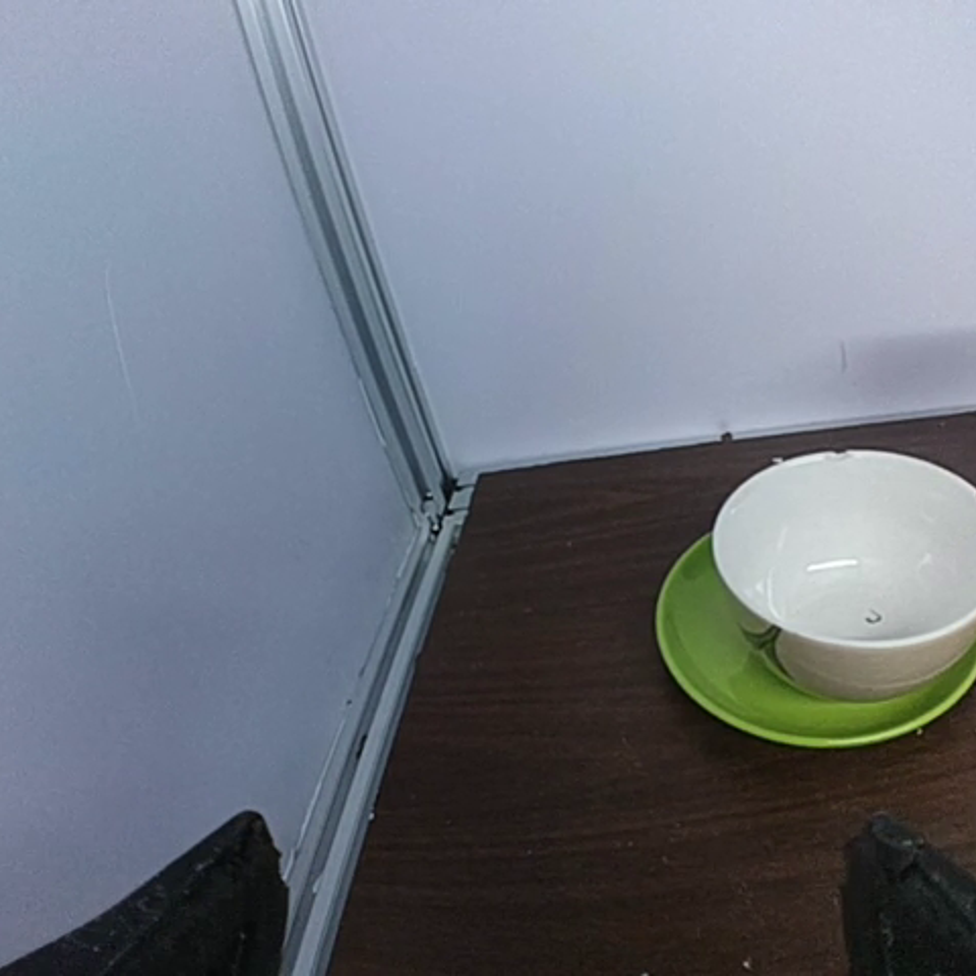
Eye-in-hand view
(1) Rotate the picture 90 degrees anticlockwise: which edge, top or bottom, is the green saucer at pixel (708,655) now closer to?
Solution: top
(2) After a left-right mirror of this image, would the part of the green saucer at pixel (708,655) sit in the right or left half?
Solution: left
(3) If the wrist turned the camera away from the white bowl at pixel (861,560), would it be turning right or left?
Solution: left
